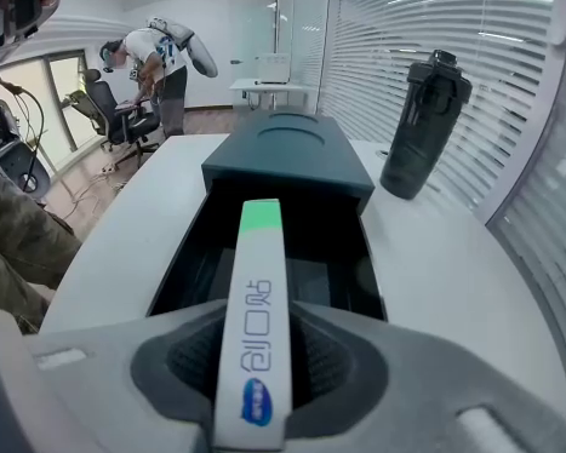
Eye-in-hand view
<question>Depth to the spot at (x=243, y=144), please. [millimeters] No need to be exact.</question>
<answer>177</answer>
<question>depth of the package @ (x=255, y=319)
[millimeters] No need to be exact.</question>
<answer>75</answer>
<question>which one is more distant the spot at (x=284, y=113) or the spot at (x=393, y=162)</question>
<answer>spot at (x=284, y=113)</answer>
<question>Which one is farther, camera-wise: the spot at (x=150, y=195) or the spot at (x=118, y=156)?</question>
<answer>spot at (x=118, y=156)</answer>
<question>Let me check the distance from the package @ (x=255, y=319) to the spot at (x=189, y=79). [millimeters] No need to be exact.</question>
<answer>4367</answer>
